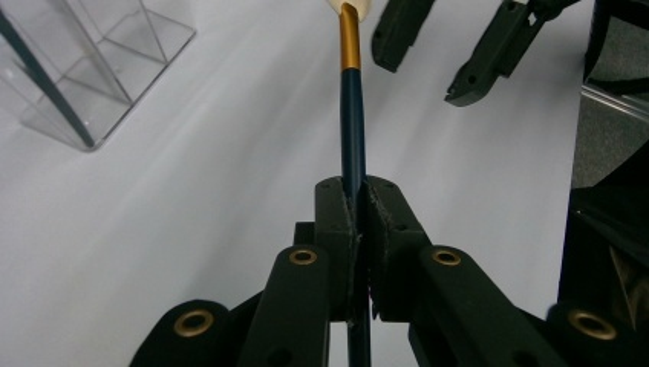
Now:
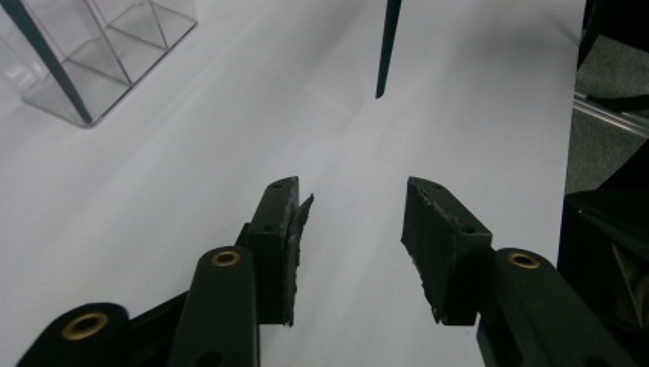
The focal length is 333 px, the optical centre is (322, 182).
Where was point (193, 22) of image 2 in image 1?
[192, 31]
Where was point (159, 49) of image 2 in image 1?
[158, 63]
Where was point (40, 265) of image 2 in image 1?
[52, 298]
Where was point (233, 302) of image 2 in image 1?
on the gripper
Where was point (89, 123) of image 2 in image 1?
[91, 146]
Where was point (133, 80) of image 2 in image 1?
[133, 98]
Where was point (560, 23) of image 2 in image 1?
[569, 24]
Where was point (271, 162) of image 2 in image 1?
[277, 184]
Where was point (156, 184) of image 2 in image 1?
[163, 210]
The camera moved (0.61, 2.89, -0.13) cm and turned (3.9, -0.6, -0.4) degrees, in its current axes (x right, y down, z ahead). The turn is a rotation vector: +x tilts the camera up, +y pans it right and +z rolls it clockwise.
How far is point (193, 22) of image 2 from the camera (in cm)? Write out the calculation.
Match in image 1: (192, 31)
Lens distortion: small
Without the rotation = (192, 31) rotated by (-3.9, 0.6, 0.4) degrees = (200, 57)
Disparity in y = 57 - 22 = 35 px
Pixels from centre = 57 - 182 = -125 px
Depth = (focal length · move down - pixels from centre · move ahead) / disparity = (333 · 2.89 - (-125) · (-0.13)) / 35 = (962.37 - 16.25) / 35 = 946.12 / 35 = 27.0 cm
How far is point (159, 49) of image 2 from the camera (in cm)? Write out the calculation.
Match in image 1: (158, 63)
Lens distortion: small
Without the rotation = (158, 63) rotated by (-3.9, 0.6, 0.4) degrees = (167, 87)
Disparity in y = 87 - 49 = 38 px
Pixels from centre = 87 - 182 = -95 px
Depth = (focal length · move down - pixels from centre · move ahead) / disparity = (333 · 2.89 - (-95) · (-0.13)) / 38 = (962.37 - 12.35) / 38 = 950.02 / 38 = 25.0 cm
